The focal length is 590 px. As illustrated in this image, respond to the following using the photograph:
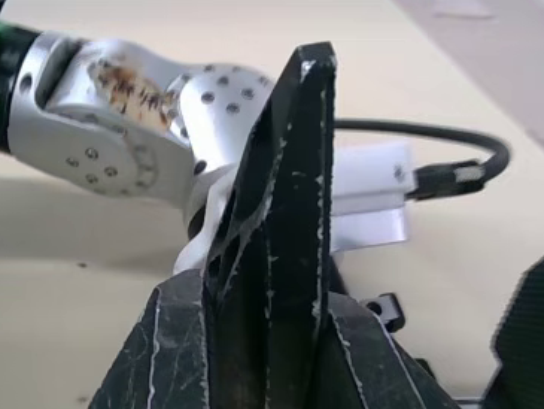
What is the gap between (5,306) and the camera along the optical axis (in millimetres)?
249

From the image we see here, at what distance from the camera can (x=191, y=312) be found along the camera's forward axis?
0.243 ft

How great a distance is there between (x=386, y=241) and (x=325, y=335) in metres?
0.09

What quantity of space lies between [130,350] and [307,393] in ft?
0.08

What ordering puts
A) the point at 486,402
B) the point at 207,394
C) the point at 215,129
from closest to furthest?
the point at 207,394, the point at 486,402, the point at 215,129

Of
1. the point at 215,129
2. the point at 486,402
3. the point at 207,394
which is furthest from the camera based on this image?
the point at 215,129

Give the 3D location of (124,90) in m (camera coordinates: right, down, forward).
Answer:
(-0.061, -0.047, 0.238)

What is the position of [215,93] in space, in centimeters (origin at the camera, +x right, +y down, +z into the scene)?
(-2.3, -4.5, 24.1)

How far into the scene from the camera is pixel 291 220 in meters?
0.07

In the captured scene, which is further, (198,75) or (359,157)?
(198,75)

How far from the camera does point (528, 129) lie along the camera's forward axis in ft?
1.38

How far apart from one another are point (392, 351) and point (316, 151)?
0.03m

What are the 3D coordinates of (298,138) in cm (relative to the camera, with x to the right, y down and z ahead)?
(0.3, -0.8, 7.1)

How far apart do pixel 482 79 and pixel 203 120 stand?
1.058ft

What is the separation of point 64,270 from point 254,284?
0.22m

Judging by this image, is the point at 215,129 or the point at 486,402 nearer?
the point at 486,402

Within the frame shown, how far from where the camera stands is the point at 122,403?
0.06 m

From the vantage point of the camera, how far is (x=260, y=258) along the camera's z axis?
0.242ft

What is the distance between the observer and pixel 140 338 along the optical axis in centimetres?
7.0

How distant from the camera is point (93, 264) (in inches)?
10.86

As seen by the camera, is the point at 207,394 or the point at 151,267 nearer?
the point at 207,394

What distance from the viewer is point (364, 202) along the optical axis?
0.516 feet
